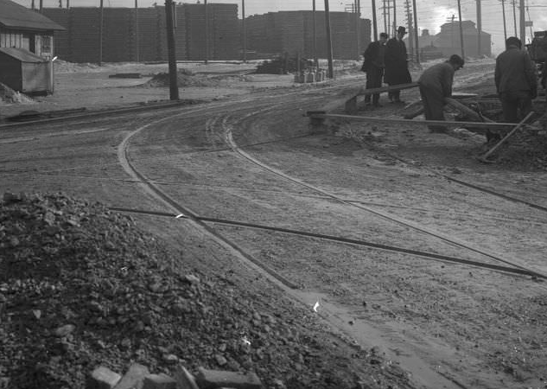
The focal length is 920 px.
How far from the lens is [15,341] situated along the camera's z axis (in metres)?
4.66

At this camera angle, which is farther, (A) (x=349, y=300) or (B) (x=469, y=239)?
(B) (x=469, y=239)

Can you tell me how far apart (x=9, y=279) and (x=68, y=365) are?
35.9 inches

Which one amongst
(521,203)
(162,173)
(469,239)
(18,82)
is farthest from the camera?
(18,82)

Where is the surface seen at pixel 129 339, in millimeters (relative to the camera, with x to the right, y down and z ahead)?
(-738, 743, 4803)

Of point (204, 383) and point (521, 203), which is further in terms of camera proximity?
point (521, 203)

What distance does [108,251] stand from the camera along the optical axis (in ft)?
18.3

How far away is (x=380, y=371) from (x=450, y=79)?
11043 mm

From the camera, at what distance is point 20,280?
5.20m

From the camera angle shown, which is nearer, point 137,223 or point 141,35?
point 137,223

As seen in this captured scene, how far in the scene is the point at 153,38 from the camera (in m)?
74.9

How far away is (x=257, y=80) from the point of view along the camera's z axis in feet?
154

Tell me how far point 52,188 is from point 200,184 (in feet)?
5.52

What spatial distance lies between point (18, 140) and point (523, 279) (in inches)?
470

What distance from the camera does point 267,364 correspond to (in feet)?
15.7

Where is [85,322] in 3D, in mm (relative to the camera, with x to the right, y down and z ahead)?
(-972, 667, 4880)

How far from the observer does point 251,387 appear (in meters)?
4.29

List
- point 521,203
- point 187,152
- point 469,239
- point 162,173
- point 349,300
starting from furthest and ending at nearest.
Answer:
point 187,152 > point 162,173 > point 521,203 > point 469,239 > point 349,300

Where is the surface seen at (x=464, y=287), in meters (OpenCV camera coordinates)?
(1.35, 0.66, 6.45)

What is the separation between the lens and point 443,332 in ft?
18.2

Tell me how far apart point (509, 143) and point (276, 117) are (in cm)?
749

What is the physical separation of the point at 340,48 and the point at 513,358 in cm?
7531

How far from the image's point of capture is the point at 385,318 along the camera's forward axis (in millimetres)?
5827
